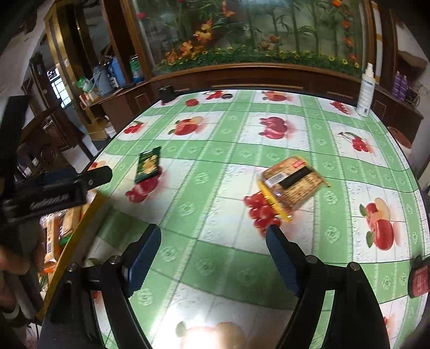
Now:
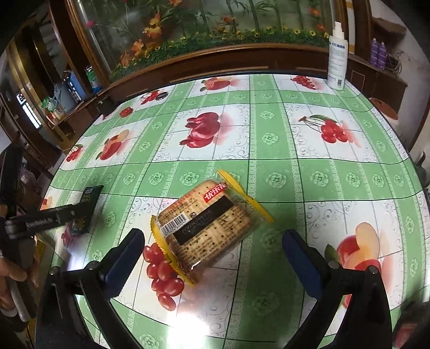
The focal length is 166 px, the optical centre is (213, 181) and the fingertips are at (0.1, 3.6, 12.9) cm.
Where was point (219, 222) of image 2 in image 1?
[305, 179]
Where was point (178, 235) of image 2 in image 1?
[282, 183]
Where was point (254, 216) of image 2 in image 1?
[322, 179]
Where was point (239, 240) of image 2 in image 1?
[313, 194]
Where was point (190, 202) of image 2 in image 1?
[284, 167]
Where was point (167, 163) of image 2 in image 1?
[253, 145]
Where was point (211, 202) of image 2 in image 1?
[297, 168]
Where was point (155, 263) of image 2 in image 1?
[257, 207]
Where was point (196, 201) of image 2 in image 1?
[288, 167]
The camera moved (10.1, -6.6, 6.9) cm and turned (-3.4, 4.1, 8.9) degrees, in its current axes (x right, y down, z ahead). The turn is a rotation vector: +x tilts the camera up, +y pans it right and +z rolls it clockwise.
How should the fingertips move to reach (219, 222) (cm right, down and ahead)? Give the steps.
Same point in image 1: (305, 179)
Lens distortion: too large to triangulate
Depth: about 13.5 cm
Right of the camera = (x - centre x) * depth / focal length = (219 - 213) * 13.5 / 166 = 0.5 cm
Down from the camera = (y - centre y) * depth / focal length = (222 - 181) * 13.5 / 166 = 3.3 cm
From the fingertips = (right, down, depth) - fingertips = (0.5, 3.3, 13.5) - (0.1, 3.6, 12.9) = (0.4, -0.3, 0.6) cm
Between the fingers? maybe
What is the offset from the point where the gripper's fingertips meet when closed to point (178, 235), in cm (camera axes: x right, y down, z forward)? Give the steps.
Same point in image 1: (282, 183)
Lens distortion: too large to triangulate
Depth: about 13.4 cm
Right of the camera: about -2.9 cm
Down from the camera: about 4.6 cm
From the fingertips = (right, down, depth) - fingertips = (-2.9, 4.6, 13.4) - (0.1, 3.6, 12.9) = (-3.0, 1.0, 0.5) cm
Between the fingers? maybe
